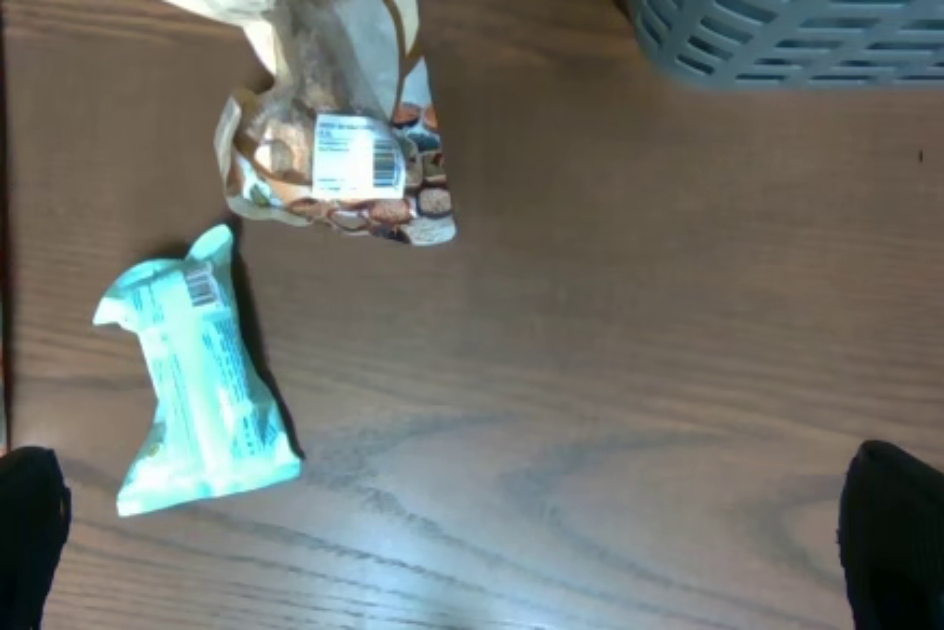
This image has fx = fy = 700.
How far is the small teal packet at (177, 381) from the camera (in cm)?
33.9
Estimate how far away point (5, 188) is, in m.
0.389
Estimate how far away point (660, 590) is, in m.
0.331
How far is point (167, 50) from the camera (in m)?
0.390
